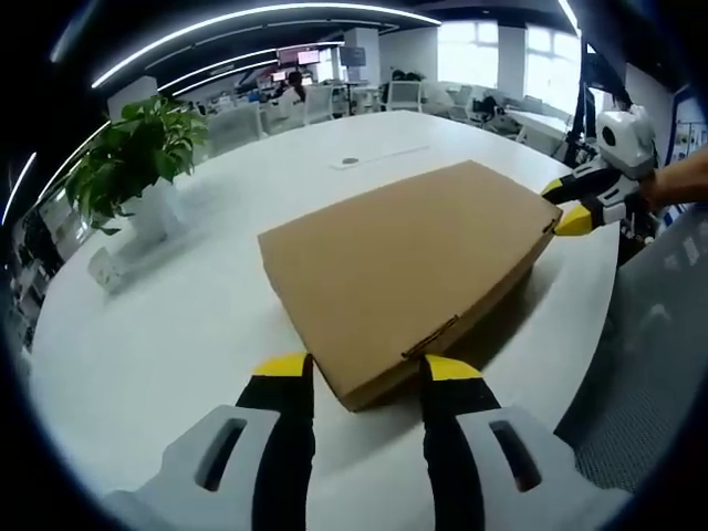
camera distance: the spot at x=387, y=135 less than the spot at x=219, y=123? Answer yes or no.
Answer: Yes.
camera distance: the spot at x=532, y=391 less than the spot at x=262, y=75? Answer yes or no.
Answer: Yes.
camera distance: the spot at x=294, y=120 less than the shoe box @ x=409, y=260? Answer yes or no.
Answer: No.
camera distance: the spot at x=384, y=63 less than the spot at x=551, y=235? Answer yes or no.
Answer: No.
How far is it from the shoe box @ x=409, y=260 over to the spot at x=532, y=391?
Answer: ~18.2 cm.
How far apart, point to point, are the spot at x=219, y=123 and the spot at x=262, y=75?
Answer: ~533.0 cm.
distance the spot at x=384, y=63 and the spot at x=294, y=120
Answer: ~519.0 cm.
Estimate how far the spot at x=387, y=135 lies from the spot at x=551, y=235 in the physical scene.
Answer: ~65.2 cm.
